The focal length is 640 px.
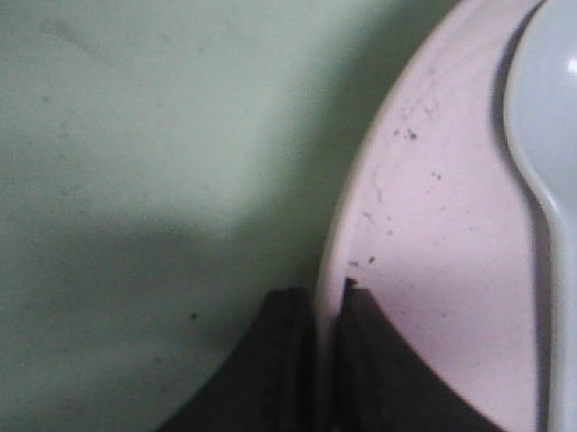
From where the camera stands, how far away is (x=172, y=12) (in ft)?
0.403

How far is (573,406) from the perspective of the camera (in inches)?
6.23

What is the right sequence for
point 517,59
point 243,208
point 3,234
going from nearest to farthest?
point 3,234
point 243,208
point 517,59

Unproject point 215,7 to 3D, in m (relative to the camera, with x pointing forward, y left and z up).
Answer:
(0.127, 0.014, 0.042)

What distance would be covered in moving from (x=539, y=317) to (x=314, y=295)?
63mm

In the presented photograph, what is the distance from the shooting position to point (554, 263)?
6.26 inches

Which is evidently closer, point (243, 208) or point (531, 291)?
point (243, 208)

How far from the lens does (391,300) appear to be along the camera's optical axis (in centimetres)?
13.6

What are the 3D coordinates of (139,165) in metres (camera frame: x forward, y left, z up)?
(0.118, 0.027, 0.009)

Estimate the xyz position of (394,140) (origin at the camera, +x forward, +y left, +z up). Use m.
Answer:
(0.135, -0.022, 0.016)

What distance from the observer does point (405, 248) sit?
0.138 metres

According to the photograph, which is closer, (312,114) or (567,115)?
(312,114)

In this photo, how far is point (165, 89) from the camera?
121mm

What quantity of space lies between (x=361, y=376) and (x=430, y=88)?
7.7cm

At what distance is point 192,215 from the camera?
122 mm

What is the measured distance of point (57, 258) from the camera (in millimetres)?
110

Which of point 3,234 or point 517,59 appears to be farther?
point 517,59

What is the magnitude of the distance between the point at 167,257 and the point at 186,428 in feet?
0.165

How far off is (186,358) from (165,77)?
0.171ft

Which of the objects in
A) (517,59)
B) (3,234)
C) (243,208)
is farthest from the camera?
(517,59)

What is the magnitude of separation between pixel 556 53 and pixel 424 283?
2.64 inches

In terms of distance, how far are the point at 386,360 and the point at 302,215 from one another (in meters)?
0.050

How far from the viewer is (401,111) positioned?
0.134 metres
